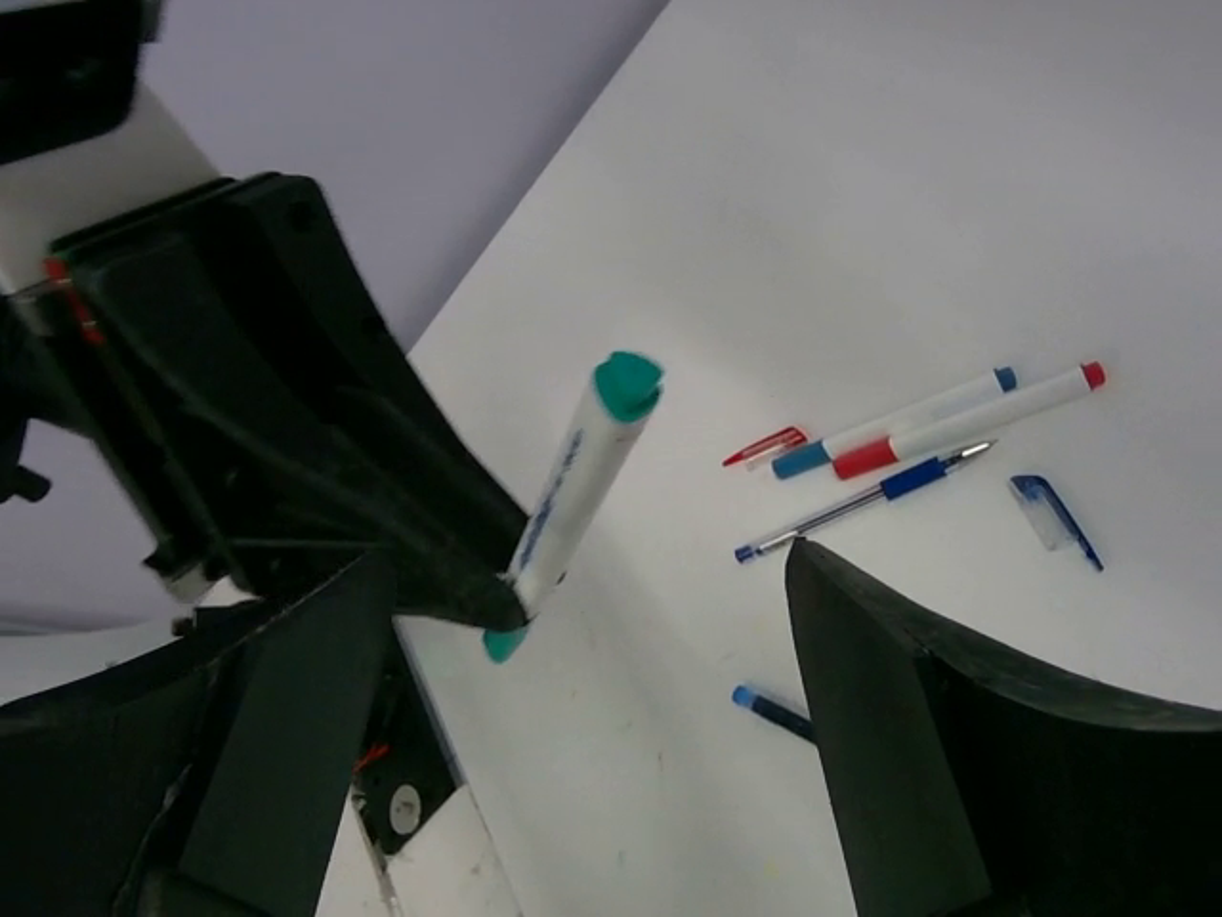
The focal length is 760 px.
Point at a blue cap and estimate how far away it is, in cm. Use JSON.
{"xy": [808, 457], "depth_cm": 39.1}
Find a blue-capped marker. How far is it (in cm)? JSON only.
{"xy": [995, 383], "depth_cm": 34.0}
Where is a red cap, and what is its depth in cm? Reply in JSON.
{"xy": [871, 457], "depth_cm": 36.8}
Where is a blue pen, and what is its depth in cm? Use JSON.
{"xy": [930, 469], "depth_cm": 34.8}
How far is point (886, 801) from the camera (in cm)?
9.9
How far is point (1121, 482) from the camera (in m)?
0.303
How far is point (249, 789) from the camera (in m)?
0.093
